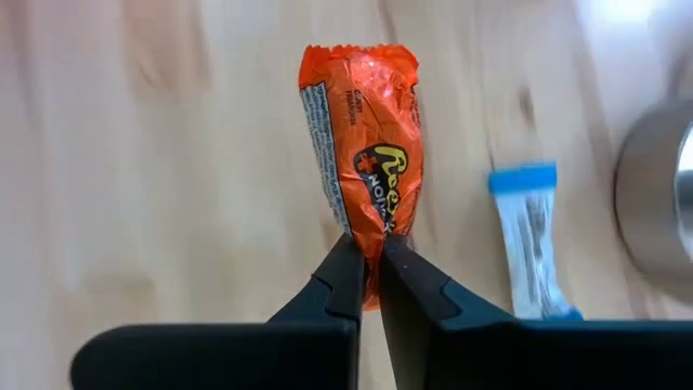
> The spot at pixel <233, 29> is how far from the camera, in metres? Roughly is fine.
0.19 metres
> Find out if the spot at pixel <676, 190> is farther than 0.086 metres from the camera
yes
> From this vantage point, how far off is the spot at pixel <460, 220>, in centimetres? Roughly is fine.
19 centimetres
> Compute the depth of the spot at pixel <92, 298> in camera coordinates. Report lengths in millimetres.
171 millimetres
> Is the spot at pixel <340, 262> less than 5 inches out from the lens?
yes
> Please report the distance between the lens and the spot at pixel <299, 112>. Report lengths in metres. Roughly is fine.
0.19 metres
